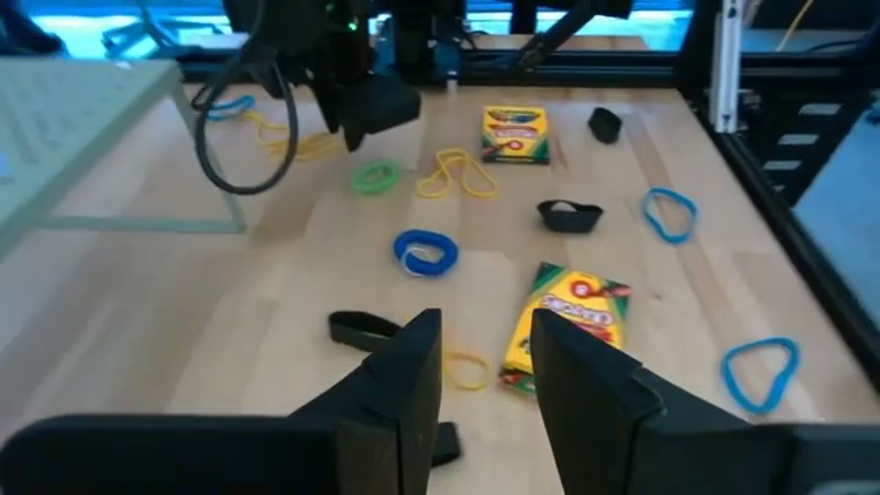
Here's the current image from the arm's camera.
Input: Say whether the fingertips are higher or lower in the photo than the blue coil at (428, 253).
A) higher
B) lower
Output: B)
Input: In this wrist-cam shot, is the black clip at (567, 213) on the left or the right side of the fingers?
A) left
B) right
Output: B)
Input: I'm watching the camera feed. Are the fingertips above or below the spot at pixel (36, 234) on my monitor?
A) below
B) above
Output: A)
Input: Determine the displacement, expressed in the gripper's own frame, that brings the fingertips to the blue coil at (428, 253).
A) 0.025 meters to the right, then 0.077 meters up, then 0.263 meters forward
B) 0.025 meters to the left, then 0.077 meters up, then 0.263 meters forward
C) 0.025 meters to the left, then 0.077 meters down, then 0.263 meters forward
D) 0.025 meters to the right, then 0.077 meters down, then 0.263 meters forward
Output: C)
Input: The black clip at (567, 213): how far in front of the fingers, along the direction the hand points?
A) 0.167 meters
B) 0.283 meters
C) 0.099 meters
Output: B)
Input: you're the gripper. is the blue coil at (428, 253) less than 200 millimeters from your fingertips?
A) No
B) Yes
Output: A)
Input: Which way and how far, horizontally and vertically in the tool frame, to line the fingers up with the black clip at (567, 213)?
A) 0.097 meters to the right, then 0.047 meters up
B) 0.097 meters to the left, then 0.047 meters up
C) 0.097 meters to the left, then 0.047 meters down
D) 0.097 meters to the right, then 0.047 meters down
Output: D)
